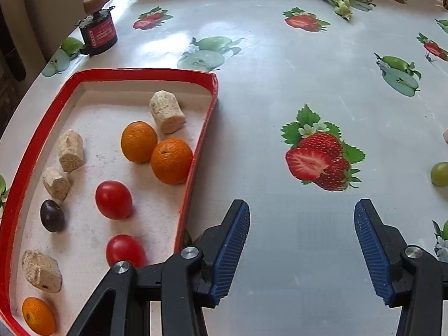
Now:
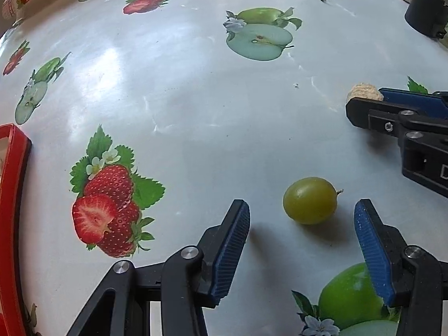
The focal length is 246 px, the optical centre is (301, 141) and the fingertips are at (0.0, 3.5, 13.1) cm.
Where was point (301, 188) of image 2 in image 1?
[440, 165]
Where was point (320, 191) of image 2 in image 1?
out of view
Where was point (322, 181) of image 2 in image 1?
out of view
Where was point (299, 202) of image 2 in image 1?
[438, 173]
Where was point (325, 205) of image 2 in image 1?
out of view
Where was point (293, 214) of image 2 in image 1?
[434, 179]
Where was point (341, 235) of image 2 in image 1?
out of view
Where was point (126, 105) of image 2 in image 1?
[325, 97]
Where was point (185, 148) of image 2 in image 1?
[377, 134]
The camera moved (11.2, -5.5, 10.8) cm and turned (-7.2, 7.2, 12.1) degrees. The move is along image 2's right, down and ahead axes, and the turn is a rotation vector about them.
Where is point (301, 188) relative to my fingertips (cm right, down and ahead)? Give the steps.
In image 1: (440, 165)
Lens distortion: too large to triangulate
Estimated depth: about 12.2 cm
Right of the camera = (x - centre x) * depth / focal length = (301 - 301) * 12.2 / 246 = 0.0 cm
Down from the camera = (y - centre y) * depth / focal length = (188 - 141) * 12.2 / 246 = 2.3 cm
Offset = (right, down, depth) - fingertips = (0.0, 2.3, 12.2) - (0.0, 3.5, 13.1) = (0.0, -1.2, -0.9) cm
Between the fingers? maybe
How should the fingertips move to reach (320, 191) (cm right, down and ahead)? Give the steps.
In image 1: out of view, so can't triangulate
Estimated depth: about 12.1 cm
Right of the camera = (x - centre x) * depth / focal length = (320 - 301) * 12.1 / 246 = 0.9 cm
Down from the camera = (y - centre y) * depth / focal length = (191 - 141) * 12.1 / 246 = 2.5 cm
Offset = (right, down, depth) - fingertips = (0.9, 2.5, 12.1) - (0.0, 3.5, 13.1) = (0.9, -1.0, -1.0) cm
Between the fingers? maybe
